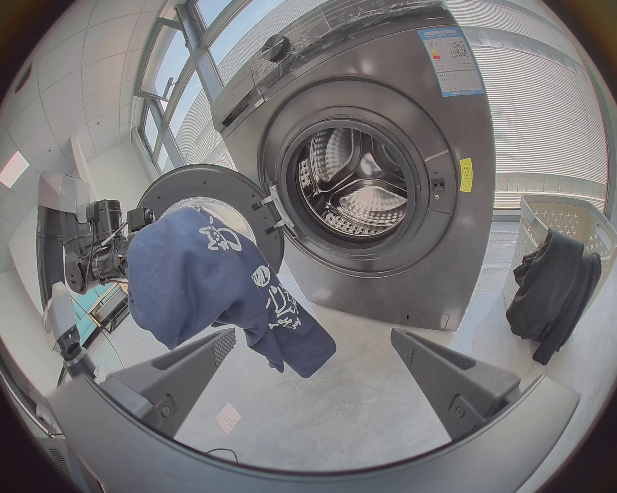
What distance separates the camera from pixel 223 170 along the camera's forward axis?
1.217 ft

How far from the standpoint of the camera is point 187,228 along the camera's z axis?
6.18 inches

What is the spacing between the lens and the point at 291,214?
1.506 ft

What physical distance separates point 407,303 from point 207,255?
0.485m

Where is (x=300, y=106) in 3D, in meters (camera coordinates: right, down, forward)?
(-0.015, -0.269, 0.263)

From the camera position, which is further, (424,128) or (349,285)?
(349,285)

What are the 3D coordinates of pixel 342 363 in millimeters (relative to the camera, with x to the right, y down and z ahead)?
(110, 380, 469)

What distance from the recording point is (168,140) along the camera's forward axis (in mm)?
1737

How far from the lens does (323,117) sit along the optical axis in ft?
0.844

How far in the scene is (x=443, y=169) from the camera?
20.7 cm

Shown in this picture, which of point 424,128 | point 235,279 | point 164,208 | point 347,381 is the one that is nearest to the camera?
point 235,279

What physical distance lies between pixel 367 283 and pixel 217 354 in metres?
0.443

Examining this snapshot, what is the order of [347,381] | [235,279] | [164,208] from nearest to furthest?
[235,279] < [164,208] < [347,381]

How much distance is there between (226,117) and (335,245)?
0.450 metres

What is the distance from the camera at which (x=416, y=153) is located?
22.0cm

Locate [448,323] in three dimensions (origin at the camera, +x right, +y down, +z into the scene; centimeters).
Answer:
(40.9, 22.7, 37.3)

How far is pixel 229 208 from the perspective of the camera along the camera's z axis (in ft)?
1.315

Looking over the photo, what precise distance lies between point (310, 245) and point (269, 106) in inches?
14.67

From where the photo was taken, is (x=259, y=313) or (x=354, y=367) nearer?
(x=259, y=313)

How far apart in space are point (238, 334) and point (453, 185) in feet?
3.065

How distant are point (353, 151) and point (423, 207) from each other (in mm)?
363

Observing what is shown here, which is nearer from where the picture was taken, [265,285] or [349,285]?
[265,285]

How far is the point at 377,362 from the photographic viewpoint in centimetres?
42.9
